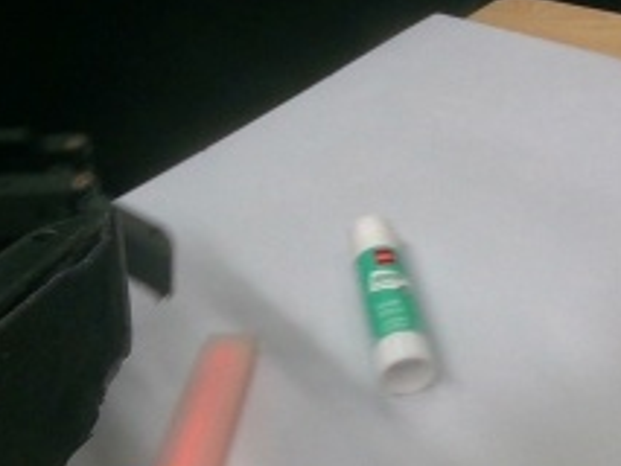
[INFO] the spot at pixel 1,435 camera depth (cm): 6.7
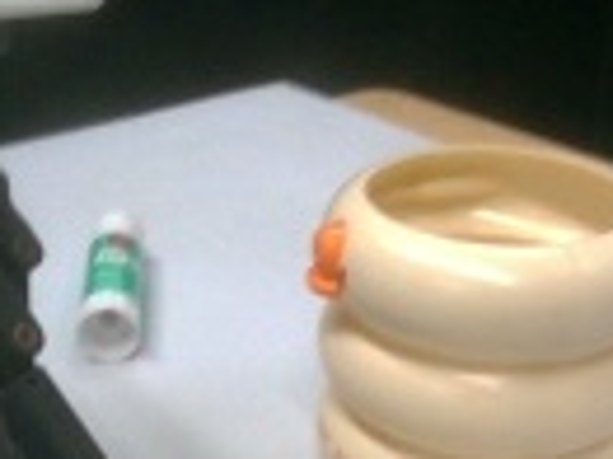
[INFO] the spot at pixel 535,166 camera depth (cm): 33.4
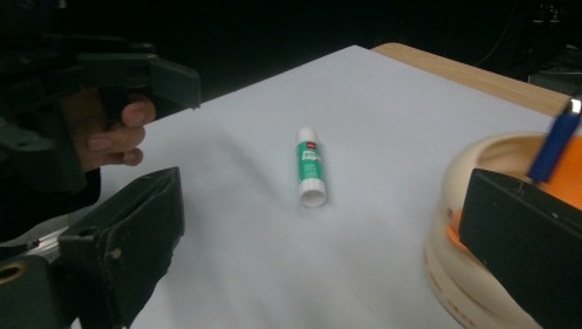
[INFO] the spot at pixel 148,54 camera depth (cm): 20.1
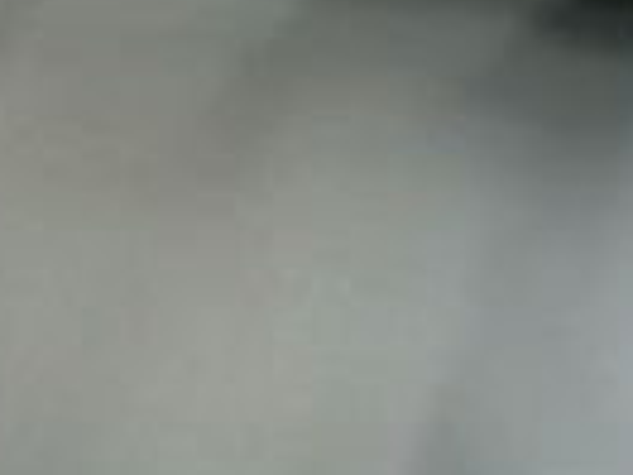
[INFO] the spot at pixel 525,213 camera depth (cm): 21.6
